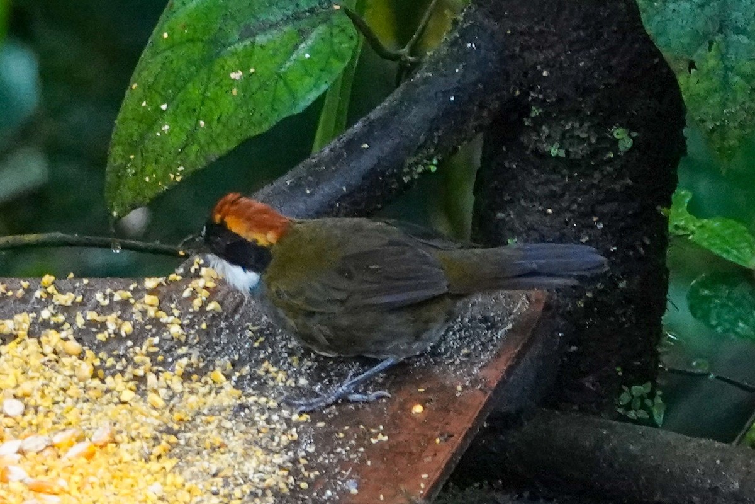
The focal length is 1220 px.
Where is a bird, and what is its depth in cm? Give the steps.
Location: (370, 280)
Edge pixels: (210, 262), (599, 271)
Apparent size = sqrt((599 - 210)^2 + (271 - 262)^2) = 389 px
True size: about 17.4 cm
Depth = focal length * true size / apparent size = 1220 * 17.4 / 389 = 54.6 cm
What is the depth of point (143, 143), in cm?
54.6
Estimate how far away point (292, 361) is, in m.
0.55
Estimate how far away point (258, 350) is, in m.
0.55
